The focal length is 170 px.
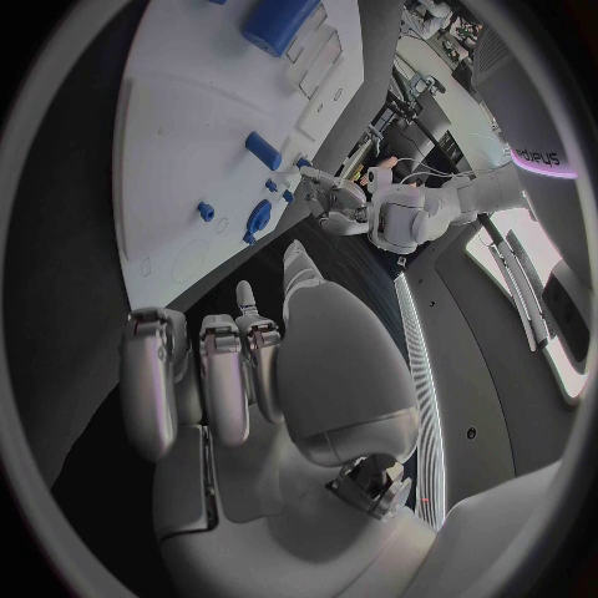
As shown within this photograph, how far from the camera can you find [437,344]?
1.396m

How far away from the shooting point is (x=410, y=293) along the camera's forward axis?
2.256m

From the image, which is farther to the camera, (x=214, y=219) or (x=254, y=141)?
(x=214, y=219)

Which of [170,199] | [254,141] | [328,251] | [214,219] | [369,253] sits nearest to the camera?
[170,199]

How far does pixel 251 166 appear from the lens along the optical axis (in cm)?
17.0

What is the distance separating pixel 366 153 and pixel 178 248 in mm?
2057

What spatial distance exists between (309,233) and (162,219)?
4.688ft

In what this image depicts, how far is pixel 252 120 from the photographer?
11.8 cm

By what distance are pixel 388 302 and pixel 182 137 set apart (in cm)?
241.4

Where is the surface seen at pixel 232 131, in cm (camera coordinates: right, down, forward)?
(-5.3, -11.5, 11.0)

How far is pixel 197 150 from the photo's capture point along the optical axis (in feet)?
0.309

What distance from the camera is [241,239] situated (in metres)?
0.311

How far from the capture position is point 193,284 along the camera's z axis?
0.257 m

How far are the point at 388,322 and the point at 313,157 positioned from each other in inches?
72.38

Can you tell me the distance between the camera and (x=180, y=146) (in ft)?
0.260

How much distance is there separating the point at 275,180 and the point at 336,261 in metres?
1.392

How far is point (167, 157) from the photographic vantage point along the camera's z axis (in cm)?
7.6

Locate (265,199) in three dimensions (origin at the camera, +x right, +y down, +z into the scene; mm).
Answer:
(-53, -147, 286)

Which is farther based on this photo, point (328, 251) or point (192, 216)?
point (328, 251)

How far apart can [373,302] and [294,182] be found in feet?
5.370

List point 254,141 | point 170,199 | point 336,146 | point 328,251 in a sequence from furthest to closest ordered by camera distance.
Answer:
point 328,251
point 336,146
point 254,141
point 170,199

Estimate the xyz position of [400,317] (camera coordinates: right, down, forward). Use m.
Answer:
(1.580, 0.212, 2.207)

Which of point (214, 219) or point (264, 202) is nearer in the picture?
point (214, 219)
